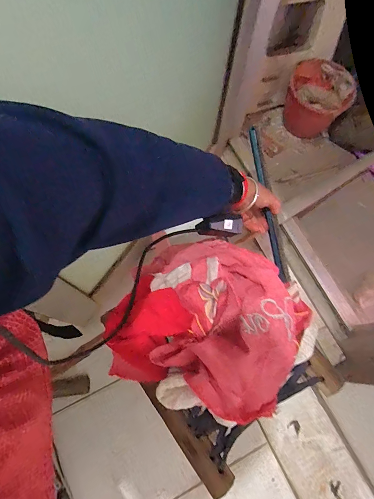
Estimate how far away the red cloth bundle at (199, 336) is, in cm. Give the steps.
Edge pixels: (136, 292), (295, 359)
Physical span ≈ 22.3 cm
Span in pixels = √((295 - 136)² + (359 - 292)²) = 173 px
Focal length ≈ 290 px
Depth = focal length × physical span / span in pixels = 290 × 22.3 / 173 = 37.4 cm
